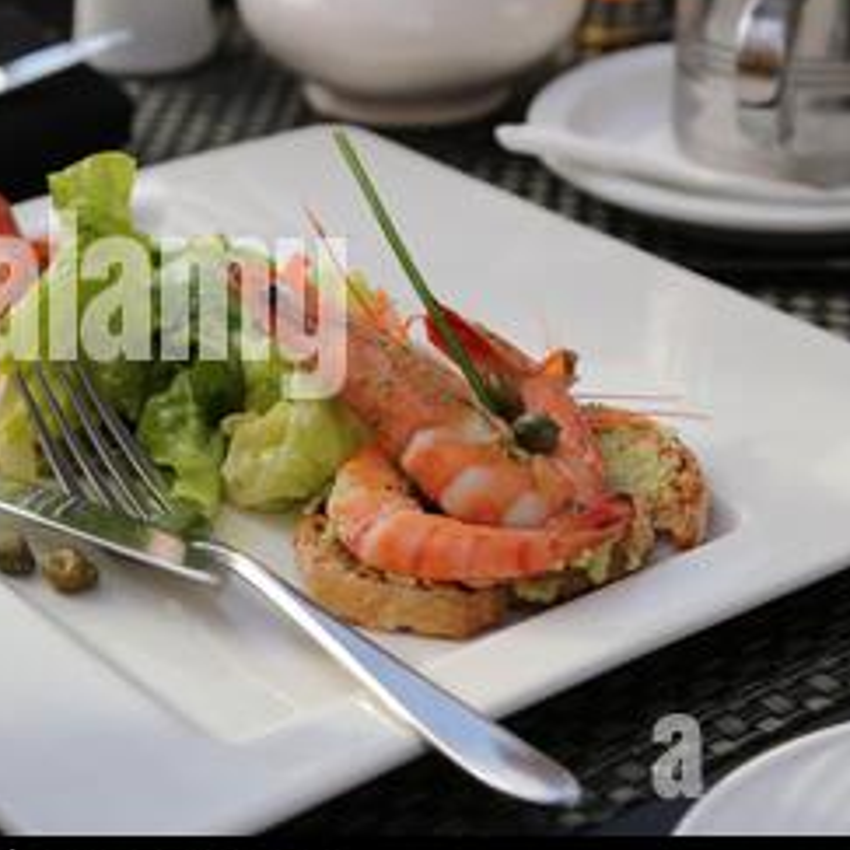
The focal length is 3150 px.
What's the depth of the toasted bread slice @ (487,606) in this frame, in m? 0.655m.
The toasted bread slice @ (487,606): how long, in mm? Maybe 84mm.
